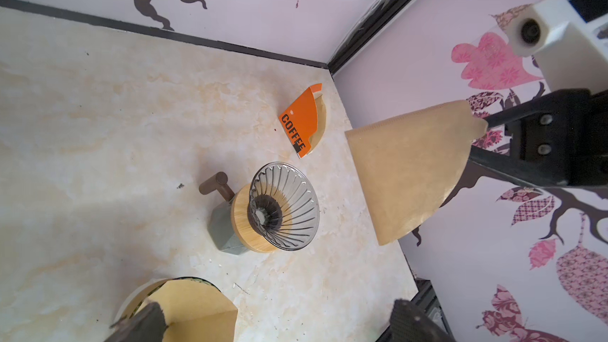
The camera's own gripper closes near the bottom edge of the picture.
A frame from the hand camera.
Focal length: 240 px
Q1. What's the remaining forward stroke to the brown paper coffee filter at (x=411, y=151)? Use centimeters. Roughly is fine.
A1. 12 centimetres

Q2. Measure how far the brown paper coffee filter at (x=411, y=151) sits above or below the gripper's centerline in the wrist view. Use centimeters. Roughly is fine.
A2. 2 centimetres up

Q3. How far to the left or right of where the gripper is pointing is the brown paper coffee filter at (x=411, y=151)? Use centimeters. Roughly is fine.
A3. 11 centimetres to the right

